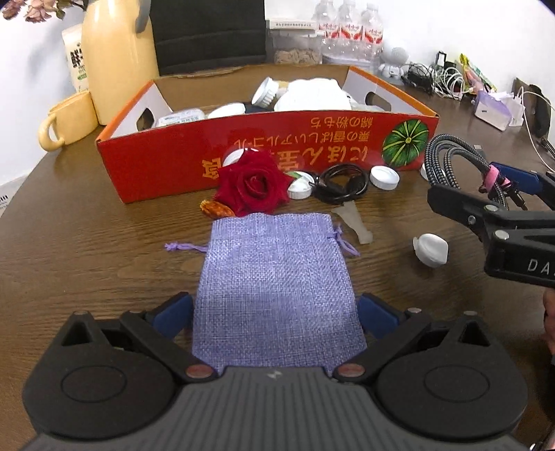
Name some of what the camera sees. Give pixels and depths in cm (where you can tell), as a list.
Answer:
- lilac pouch (277, 287): 15.3 cm
- white lid (430, 249): 16.8 cm
- red cardboard box (326, 133): 21.1 cm
- black cable coil (342, 180)

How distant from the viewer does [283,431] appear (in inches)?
1.58

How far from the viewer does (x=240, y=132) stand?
0.20 metres

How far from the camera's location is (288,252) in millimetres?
171

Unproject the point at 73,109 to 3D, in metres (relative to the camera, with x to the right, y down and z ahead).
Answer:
(-0.365, -0.220, 0.318)

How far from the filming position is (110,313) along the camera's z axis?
0.15 metres

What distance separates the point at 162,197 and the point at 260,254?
0.12m

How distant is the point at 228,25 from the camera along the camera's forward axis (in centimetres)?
40.9

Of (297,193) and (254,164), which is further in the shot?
(297,193)

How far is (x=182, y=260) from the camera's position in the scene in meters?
0.18

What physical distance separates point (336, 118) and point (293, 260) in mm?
126

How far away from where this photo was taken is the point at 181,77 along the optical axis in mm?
333

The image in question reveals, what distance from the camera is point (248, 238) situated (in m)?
0.18

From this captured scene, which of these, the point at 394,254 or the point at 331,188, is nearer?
the point at 394,254

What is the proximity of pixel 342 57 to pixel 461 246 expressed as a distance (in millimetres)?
524

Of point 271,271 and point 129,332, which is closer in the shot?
point 129,332

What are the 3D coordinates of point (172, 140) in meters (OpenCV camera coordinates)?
(-0.083, -0.073, 0.186)

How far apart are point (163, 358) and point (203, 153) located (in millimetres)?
175
